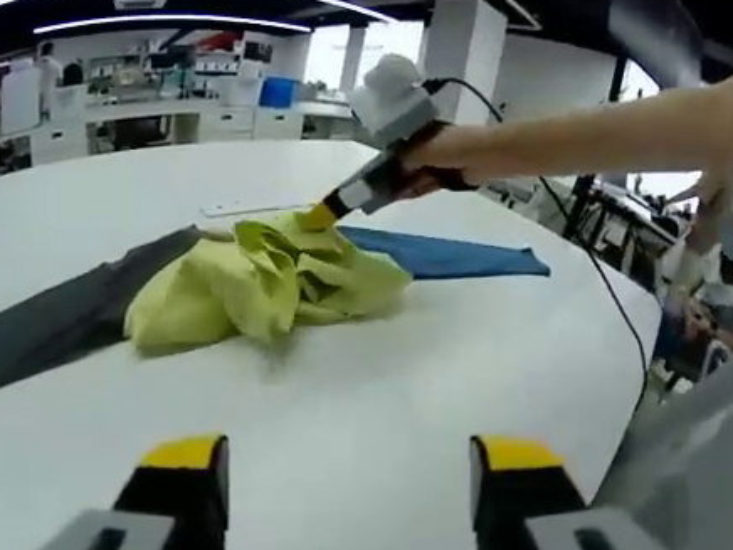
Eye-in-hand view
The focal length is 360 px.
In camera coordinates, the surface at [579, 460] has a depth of 236 mm.
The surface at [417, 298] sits 415 mm from the camera.
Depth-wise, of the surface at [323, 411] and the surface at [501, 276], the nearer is the surface at [323, 411].
